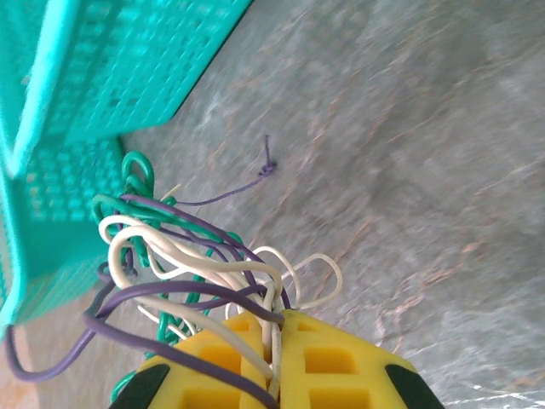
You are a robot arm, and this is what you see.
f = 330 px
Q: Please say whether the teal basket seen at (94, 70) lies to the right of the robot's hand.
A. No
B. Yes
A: A
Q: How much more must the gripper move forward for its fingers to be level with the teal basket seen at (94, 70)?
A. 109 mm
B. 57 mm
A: A
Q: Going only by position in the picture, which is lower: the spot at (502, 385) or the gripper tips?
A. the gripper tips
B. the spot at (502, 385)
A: B
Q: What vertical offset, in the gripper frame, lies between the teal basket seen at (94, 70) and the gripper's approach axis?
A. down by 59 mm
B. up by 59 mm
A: B
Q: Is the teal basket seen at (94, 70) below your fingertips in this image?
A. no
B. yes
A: A
